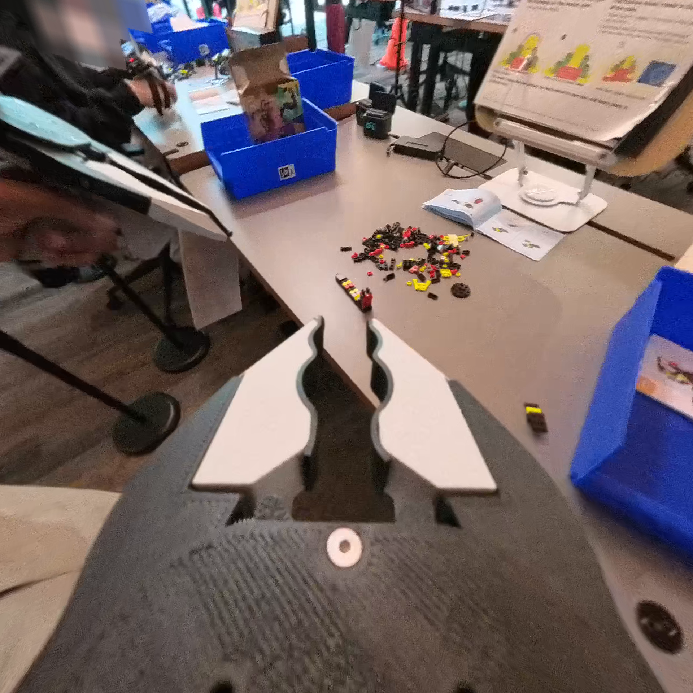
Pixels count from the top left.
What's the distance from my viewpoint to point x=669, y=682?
9.3 in
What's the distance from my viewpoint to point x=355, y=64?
124.9 in
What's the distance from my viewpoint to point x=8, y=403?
48.4 in
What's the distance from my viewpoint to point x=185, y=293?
61.4 in
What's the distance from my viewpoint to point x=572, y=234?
22.3 in
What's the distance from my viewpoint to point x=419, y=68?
90.4 in
